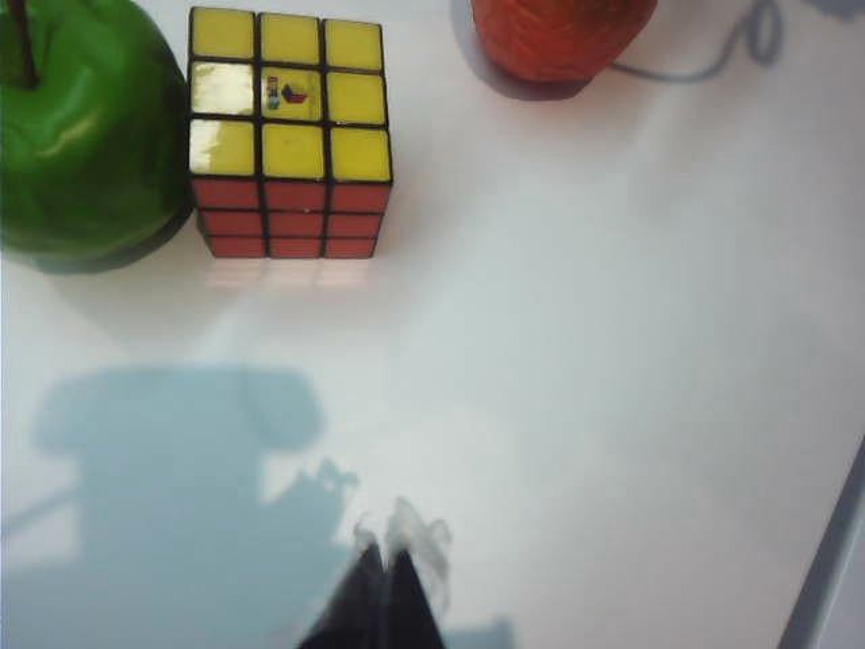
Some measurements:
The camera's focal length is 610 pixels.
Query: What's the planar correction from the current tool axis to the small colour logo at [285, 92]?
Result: left by 3.8 cm and up by 5.2 cm
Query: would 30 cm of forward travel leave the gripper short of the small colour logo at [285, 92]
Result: no
